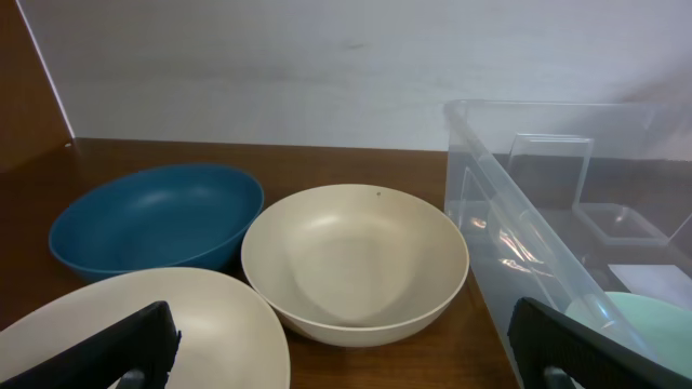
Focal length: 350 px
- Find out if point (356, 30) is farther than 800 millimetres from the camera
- No.
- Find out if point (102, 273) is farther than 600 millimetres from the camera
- No.
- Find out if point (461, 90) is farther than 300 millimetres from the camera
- Yes.
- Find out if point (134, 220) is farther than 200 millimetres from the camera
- Yes.
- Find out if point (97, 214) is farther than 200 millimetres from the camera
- Yes.
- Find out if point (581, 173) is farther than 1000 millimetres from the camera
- No.
